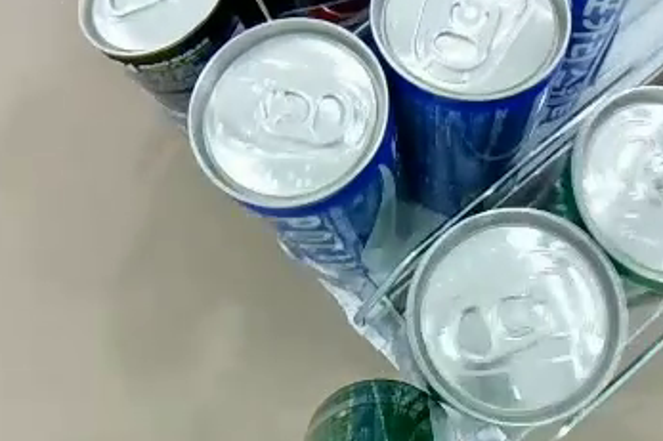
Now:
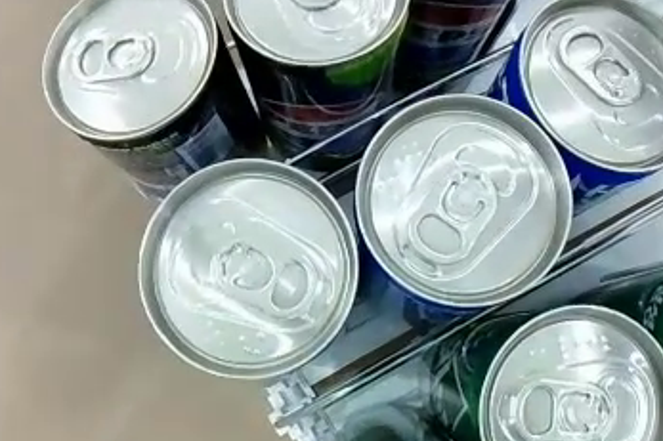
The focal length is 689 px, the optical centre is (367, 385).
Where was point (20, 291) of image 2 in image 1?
[91, 270]
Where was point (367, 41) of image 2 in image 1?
out of view
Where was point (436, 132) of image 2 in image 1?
out of view
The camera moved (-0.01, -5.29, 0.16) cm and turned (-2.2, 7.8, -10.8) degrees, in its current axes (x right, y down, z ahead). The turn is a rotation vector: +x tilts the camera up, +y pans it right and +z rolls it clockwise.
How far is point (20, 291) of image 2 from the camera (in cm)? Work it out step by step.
Same point in image 1: (91, 270)
Lens distortion: too large to triangulate
Depth ≈ 29.3 cm
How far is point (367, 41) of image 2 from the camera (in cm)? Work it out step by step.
Same point in image 1: out of view, so can't triangulate
Depth ≈ 17.0 cm
